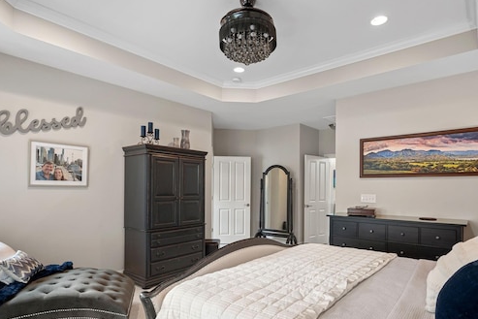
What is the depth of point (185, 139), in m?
4.29
